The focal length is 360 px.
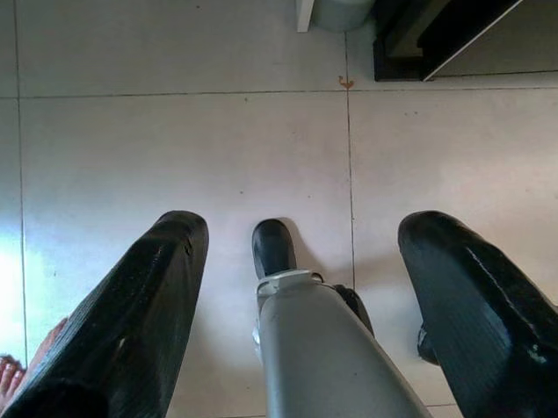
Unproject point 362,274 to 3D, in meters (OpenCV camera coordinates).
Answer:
(0.150, 0.117, 0.639)

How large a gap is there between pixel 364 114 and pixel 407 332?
0.401m

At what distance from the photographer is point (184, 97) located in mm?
612

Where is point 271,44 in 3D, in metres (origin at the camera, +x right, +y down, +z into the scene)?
(-0.014, -0.288, 0.618)

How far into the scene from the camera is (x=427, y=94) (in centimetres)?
63.4

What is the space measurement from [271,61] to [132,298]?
62.1cm

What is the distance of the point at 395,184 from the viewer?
2.087 ft

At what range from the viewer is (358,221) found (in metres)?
0.636

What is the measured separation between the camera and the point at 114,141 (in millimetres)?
611

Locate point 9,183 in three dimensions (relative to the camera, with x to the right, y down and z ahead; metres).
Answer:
(-0.462, -0.043, 0.609)

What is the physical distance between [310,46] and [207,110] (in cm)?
21.3

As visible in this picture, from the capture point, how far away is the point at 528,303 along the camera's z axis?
0.201 ft

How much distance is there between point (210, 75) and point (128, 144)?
0.602 feet

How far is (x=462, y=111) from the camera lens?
0.637 meters

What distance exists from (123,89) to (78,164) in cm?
15.1

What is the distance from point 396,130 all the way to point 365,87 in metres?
0.095

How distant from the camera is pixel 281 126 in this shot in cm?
62.5

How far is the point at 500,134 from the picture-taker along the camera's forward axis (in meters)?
0.642
